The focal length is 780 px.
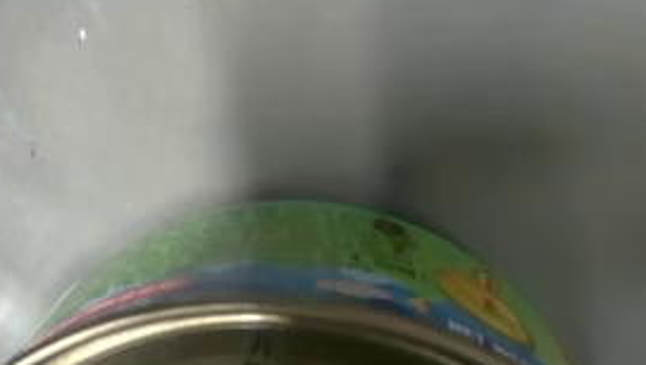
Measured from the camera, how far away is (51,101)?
0.283ft

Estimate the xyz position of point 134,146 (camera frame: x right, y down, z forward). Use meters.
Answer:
(-0.022, -0.004, 0.088)

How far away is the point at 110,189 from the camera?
89 millimetres

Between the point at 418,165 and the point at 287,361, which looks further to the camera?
the point at 418,165

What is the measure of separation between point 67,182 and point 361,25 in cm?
3.8

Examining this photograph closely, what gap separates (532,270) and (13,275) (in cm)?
6.2

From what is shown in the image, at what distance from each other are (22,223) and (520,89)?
5.9 cm

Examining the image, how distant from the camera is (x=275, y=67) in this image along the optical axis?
8.5 cm

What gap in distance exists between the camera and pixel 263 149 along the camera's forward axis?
0.088 m

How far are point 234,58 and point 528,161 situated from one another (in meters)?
0.035

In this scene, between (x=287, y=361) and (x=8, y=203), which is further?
(x=8, y=203)

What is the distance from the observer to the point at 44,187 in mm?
89

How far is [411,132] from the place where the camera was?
87 mm

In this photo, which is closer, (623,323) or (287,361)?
(287,361)

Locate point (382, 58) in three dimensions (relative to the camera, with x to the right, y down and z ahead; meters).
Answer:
(0.006, -0.013, 0.085)

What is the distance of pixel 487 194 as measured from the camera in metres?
0.089

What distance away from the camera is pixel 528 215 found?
0.295 ft

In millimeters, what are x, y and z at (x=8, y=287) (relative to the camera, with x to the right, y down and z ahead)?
(-38, 13, 92)

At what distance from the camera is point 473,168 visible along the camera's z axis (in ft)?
0.290
